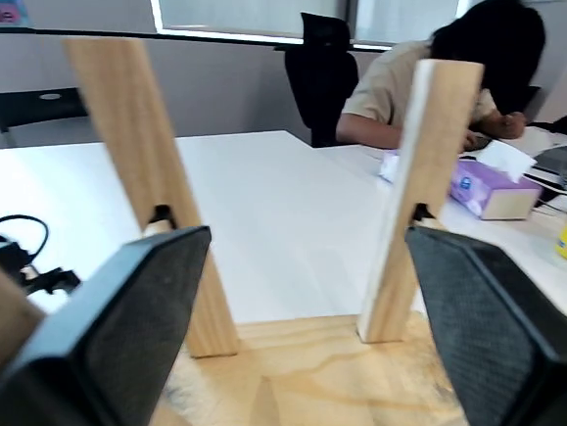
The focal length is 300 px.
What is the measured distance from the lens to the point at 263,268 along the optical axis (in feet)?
1.16

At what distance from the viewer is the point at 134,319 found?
0.06 m

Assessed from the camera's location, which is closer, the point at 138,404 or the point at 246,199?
the point at 138,404

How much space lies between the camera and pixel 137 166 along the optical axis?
0.443 ft

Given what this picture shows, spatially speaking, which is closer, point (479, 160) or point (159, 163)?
point (159, 163)

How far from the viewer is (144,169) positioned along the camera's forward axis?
13.6 cm

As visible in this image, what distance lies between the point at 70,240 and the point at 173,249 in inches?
15.59

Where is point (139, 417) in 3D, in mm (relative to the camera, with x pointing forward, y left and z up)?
(63, 30, -43)

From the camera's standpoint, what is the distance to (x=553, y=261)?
0.39 m

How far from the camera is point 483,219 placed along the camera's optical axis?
49.2 centimetres

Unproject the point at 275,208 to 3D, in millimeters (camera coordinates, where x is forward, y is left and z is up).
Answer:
(490, 12, 8)

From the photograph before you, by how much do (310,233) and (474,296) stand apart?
36.8cm

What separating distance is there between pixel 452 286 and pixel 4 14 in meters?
1.75

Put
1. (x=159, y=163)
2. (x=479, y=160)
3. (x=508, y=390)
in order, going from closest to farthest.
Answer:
(x=508, y=390) → (x=159, y=163) → (x=479, y=160)

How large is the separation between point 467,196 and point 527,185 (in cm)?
8.6

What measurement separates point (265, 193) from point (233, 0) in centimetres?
146.8

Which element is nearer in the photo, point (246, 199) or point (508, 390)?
point (508, 390)

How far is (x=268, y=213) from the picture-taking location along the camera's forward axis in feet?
1.55

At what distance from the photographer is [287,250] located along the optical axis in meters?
0.39

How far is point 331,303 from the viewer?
30.7cm

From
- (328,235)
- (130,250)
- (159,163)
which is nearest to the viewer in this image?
(130,250)

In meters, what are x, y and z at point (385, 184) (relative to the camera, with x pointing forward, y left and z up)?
(0.609, -0.212, 0.059)

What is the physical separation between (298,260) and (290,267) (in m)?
0.02
